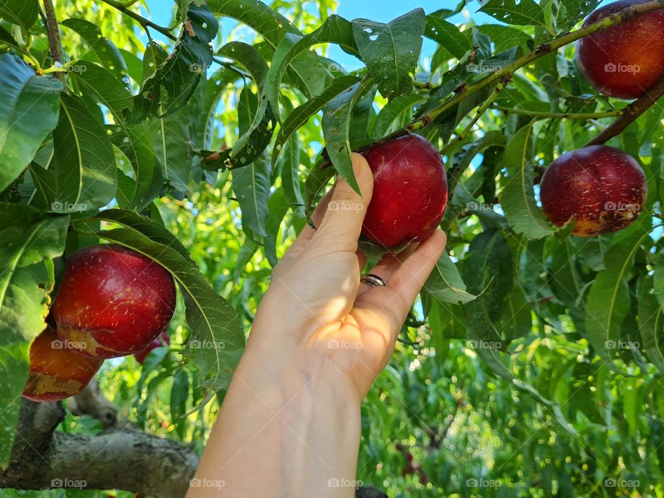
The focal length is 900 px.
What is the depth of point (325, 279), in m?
0.548
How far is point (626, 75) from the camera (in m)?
0.603
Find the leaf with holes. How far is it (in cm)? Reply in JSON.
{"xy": [199, 307], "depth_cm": 51.5}
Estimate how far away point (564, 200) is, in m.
0.663
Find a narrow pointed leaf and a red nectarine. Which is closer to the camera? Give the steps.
Narrow pointed leaf: at (522, 187), depth: about 66.4 cm
Red nectarine: at (113, 301), depth: about 50.9 cm
Depths: 50.9 < 66.4
Closer: red nectarine
